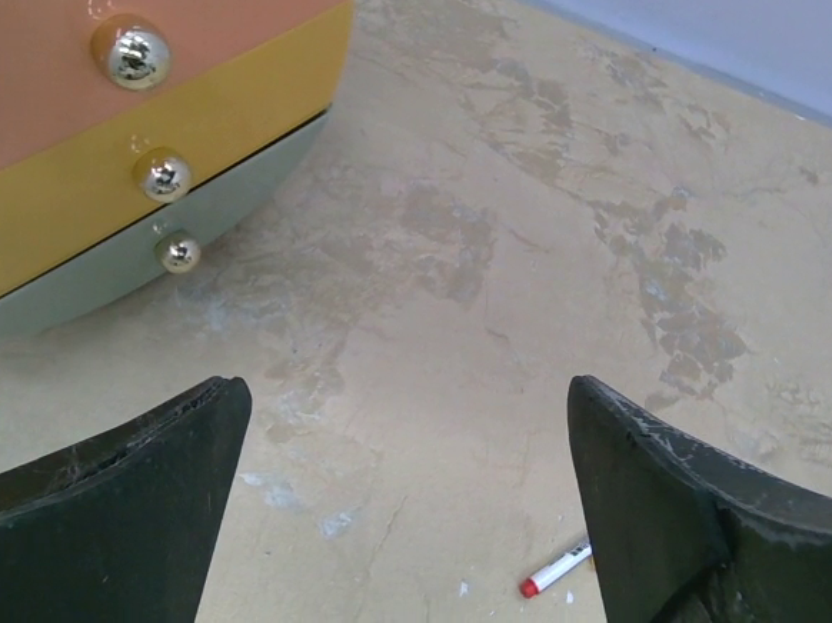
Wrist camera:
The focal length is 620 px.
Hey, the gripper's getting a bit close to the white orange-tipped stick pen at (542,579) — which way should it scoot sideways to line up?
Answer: Right.
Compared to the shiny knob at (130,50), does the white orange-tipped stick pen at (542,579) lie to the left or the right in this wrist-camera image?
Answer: Right.
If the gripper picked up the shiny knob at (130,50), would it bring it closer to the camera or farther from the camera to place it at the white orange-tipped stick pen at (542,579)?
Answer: Farther.
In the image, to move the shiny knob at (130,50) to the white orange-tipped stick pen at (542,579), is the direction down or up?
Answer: Down.
